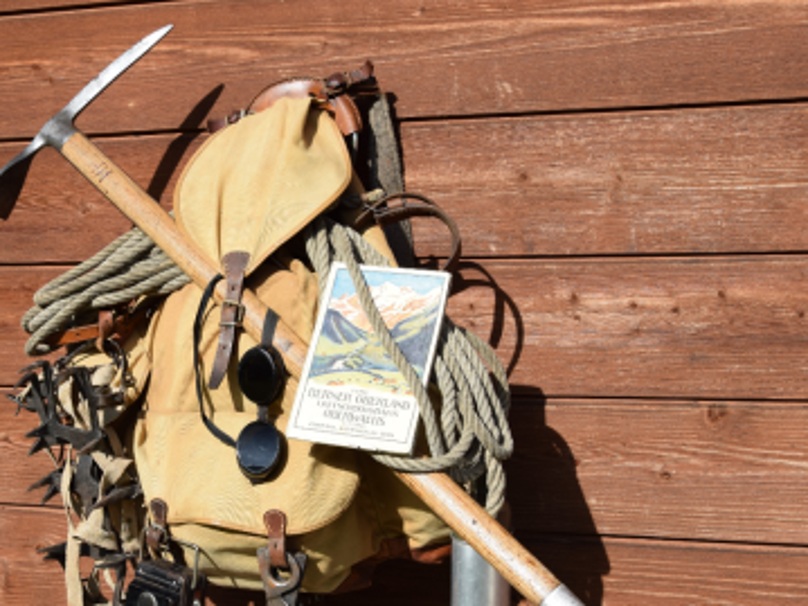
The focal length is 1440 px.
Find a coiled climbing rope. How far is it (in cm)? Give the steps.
Pixel: (329, 242)
Opposite edges: (82, 264), (505, 413)
Size in pixels = sqrt((505 - 82)^2 + (413 - 264)^2) = 448 px
Real size ≈ 45.9 cm
Distance from the camera = focal length * real size / size in pixels = 1440 * 45.9 / 448 = 147.5 cm
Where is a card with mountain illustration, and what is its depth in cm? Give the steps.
Pixel: (363, 361)
Opposite edges: (334, 444), (406, 271)
Size in pixels = sqrt((406 - 334)^2 + (444 - 271)^2) = 187 px
Real size ≈ 18.7 cm
Distance from the camera = focal length * real size / size in pixels = 1440 * 18.7 / 187 = 144.0 cm
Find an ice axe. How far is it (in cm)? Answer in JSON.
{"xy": [293, 357], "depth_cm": 146.3}
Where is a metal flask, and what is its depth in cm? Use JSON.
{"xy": [478, 604], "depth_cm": 149.3}
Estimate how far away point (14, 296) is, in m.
1.829
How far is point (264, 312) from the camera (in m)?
1.477
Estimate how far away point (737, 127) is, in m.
1.556
